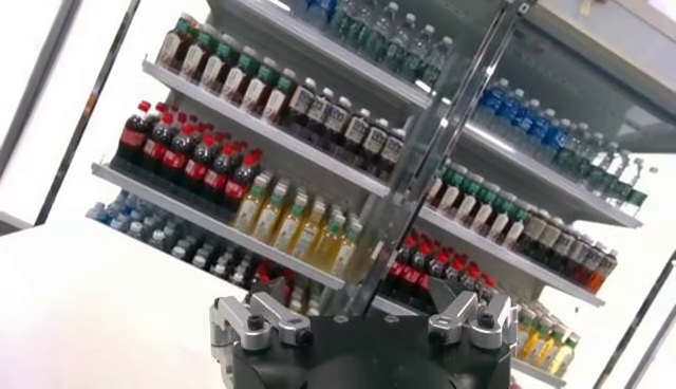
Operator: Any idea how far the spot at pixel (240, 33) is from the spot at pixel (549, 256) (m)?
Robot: Roughly 1.509 m.
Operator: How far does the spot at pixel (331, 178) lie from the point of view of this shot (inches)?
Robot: It's about 58.3 in away.
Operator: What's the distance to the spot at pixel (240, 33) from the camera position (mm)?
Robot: The camera is 1403 mm from the spot at pixel (240, 33).
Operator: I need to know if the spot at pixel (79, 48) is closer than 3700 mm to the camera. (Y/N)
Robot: Y
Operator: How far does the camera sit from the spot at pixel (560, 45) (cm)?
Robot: About 116.6 cm from the camera.
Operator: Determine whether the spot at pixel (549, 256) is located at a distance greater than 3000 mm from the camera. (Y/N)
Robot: N
